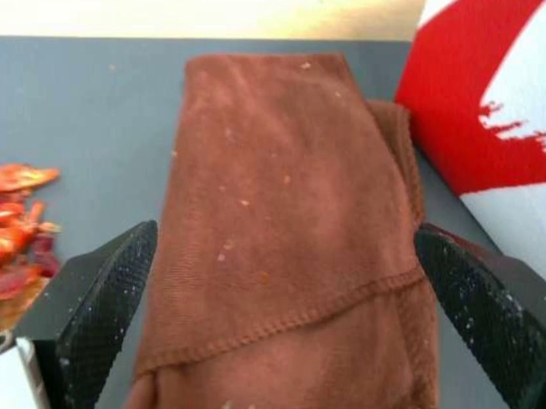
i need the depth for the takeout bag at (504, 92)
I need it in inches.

Somewhere near 6.0 inches.

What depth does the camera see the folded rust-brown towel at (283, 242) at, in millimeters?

It's 168 millimeters away.

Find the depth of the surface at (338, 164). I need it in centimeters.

Depth: 19.4 centimeters.

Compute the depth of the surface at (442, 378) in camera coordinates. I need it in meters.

0.150 meters.

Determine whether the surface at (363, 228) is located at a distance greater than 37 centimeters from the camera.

No.

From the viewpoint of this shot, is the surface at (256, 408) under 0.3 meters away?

Yes.

